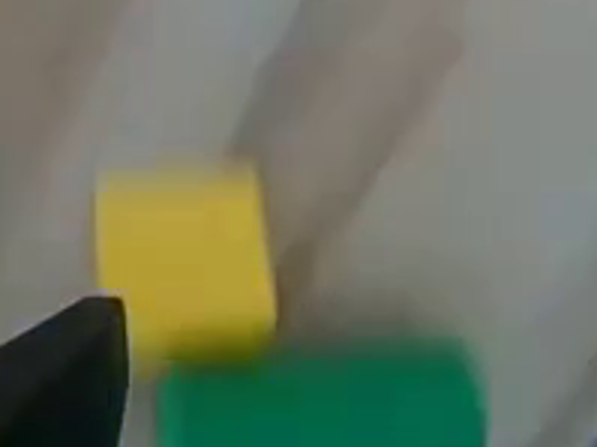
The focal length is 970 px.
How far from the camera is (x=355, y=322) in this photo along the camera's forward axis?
213 mm

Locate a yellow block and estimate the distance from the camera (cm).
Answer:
[187,259], 17.7 cm

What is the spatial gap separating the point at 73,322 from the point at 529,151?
0.439ft

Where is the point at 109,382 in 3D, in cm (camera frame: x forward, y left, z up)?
(9.9, 1.9, -1.6)

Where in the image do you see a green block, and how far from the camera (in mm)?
(319, 418), 183 mm

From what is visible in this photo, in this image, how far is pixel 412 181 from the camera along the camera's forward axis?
202mm

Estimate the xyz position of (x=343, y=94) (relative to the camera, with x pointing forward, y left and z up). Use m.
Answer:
(0.188, -0.009, 0.025)

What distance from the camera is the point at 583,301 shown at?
232 mm

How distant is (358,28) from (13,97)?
64mm

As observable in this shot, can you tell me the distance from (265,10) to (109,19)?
2.8cm

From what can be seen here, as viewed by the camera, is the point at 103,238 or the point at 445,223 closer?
the point at 103,238

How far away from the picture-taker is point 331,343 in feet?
0.699

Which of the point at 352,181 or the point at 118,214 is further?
the point at 352,181

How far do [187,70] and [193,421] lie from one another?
6.3 centimetres

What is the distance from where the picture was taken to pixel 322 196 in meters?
0.196

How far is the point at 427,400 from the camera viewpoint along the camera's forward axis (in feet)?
0.622

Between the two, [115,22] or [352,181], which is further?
[352,181]

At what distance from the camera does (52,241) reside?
0.181m

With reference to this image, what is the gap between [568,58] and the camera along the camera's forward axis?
201 mm
